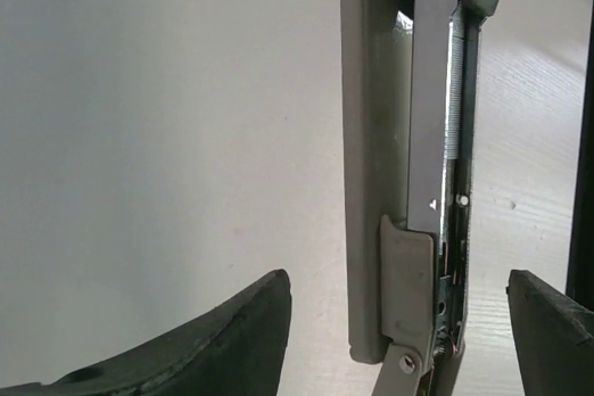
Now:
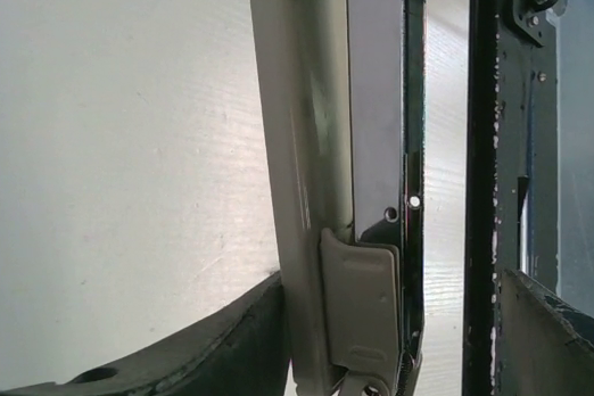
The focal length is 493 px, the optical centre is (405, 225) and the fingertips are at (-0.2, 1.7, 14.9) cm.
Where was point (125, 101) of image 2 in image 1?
[276, 125]
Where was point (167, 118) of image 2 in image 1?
[306, 140]
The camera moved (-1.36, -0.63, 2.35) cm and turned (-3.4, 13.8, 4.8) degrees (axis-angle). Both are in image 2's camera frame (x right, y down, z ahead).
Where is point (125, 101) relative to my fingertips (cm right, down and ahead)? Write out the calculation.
In image 1: (276, 125)
Lens distortion: small
Without the rotation = (276, 125) rotated by (3.4, -13.8, -4.8) degrees = (124, 100)
Shift in x = 124 − 125 = -1 px, too small to triangulate
Estimated depth ≈ 20.0 cm
Right of the camera ≈ -11.5 cm
Down from the camera ≈ -5.1 cm
From the fingertips = (right, down, depth) − fingertips = (-11.5, -5.1, 20.0) − (-0.2, 1.7, 14.9) = (-11.3, -6.8, 5.1) cm
Is that point where the fingertips would close? no
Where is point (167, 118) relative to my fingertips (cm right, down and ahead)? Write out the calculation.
In image 1: (306, 140)
Lens distortion: small
Without the rotation = (306, 140) rotated by (3.4, -13.8, -4.8) degrees = (162, 116)
Shift in x = 162 − 167 = -5 px, too small to triangulate
Estimated depth ≈ 21.3 cm
Right of the camera = (x − centre x) × depth / focal length = (167 − 405) × 21.3 / 493 = -10.3 cm
Down from the camera = (y − centre y) × depth / focal length = (118 − 225) × 21.3 / 493 = -4.6 cm
From the fingertips = (right, down, depth) − fingertips = (-10.3, -4.6, 21.3) − (-0.2, 1.7, 14.9) = (-10.1, -6.3, 6.4) cm
Is that point where the fingertips would close? no
